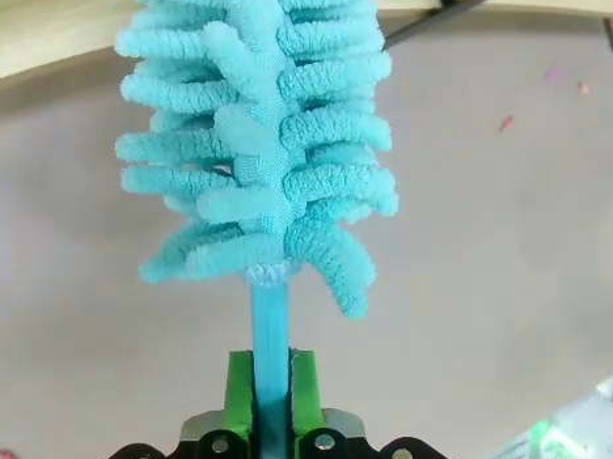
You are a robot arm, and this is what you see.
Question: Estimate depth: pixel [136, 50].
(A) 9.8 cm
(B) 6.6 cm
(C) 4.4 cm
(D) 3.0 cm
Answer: (A)

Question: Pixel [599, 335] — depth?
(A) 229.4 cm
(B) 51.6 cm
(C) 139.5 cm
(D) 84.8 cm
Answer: (B)

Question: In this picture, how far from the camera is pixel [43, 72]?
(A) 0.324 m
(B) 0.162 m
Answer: (B)

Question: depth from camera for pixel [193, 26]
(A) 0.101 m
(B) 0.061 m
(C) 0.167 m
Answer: (A)

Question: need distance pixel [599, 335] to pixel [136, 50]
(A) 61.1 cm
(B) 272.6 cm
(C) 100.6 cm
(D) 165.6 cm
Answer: (A)

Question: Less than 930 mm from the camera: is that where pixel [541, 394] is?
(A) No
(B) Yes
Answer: (B)

